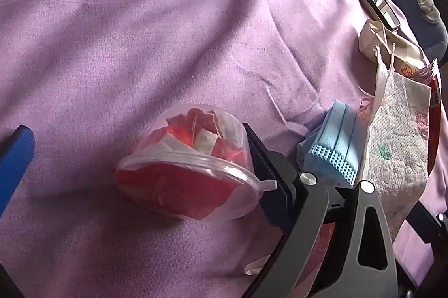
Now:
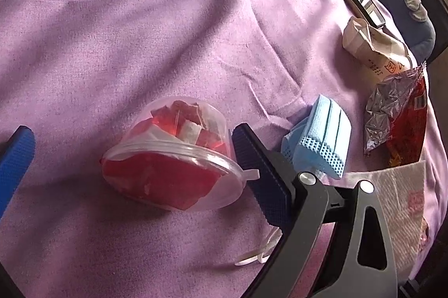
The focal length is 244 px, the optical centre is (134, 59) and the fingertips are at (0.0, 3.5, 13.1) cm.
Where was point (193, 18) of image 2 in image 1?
[210, 21]
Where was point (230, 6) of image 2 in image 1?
[248, 9]
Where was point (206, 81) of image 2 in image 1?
[224, 87]
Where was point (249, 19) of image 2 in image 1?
[267, 23]
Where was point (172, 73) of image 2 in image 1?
[190, 79]
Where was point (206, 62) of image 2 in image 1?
[224, 67]
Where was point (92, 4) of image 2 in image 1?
[107, 7]
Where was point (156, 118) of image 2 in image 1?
[171, 127]
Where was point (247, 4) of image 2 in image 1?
[264, 6]
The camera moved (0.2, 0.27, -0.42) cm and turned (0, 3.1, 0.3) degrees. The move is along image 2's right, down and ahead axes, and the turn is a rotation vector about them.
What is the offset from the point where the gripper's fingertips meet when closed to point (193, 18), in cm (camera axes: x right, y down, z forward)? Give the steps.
Same point in image 1: (210, 21)
Lens distortion: small
Without the rotation = (210, 21) rotated by (0, -3.1, -0.3) degrees = (196, 21)
Shift in x = 196 - 193 = 3 px, too small to triangulate
Depth ≈ 16.9 cm
Right of the camera = (x - centre x) × depth / focal length = (193 - 134) × 16.9 / 244 = 4.1 cm
Down from the camera = (y - centre y) × depth / focal length = (18 - 59) × 16.9 / 244 = -2.8 cm
Offset = (right, down, depth) - fingertips = (4.1, -2.8, 16.9) - (0.0, 3.5, 13.1) = (4.1, -6.3, 3.8) cm
Between the fingers? no
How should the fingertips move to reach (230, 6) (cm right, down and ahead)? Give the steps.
Same point in image 1: (248, 9)
Lens distortion: too large to triangulate
Depth ≈ 17.9 cm
Right of the camera ≈ 7.6 cm
Down from the camera ≈ -4.2 cm
Offset = (right, down, depth) - fingertips = (7.6, -4.2, 17.9) - (0.0, 3.5, 13.1) = (7.6, -7.7, 4.8) cm
Between the fingers? no
